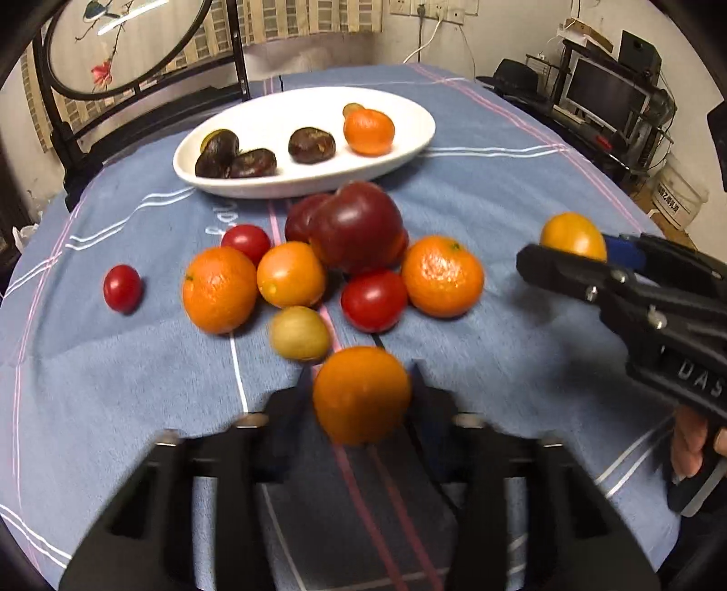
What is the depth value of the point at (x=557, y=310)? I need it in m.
0.142
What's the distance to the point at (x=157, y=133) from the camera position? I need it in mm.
320
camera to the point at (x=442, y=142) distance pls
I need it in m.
0.260
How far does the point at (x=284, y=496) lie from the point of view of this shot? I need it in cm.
9.3
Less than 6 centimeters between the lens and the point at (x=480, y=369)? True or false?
False.
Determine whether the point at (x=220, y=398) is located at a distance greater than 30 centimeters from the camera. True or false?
False.
